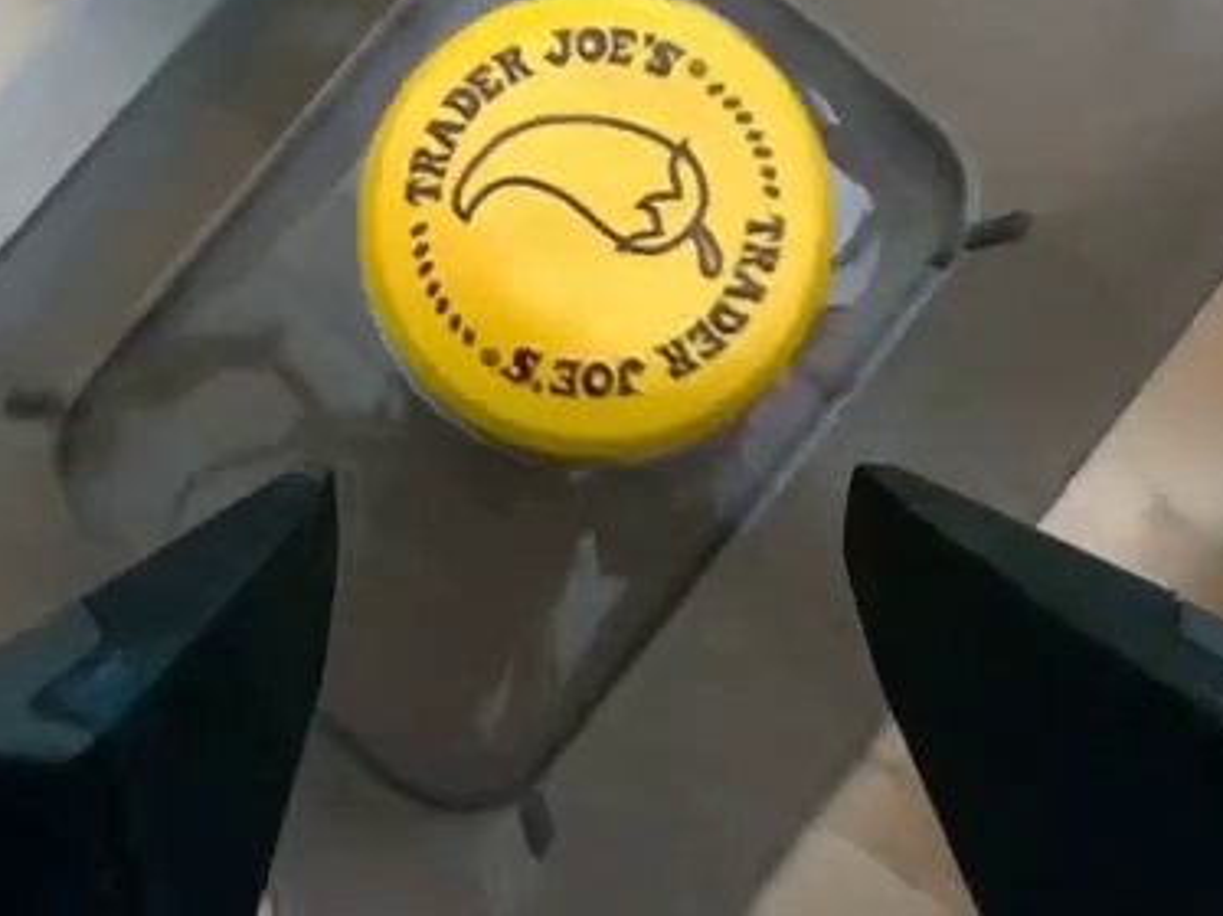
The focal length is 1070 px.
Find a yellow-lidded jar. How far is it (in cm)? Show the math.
Position in the image: (593, 224)
Edges: (361, 225), (832, 225)
Size in pixels = 832 - 361 = 471 px
Real size: about 4.9 cm
Depth = focal length * real size / size in pixels = 1070 * 4.9 / 471 = 11.1 cm
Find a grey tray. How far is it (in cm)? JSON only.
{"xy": [1103, 34], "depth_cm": 23.2}
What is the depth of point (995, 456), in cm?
22.6
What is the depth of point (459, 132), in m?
0.111
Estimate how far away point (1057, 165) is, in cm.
23.1
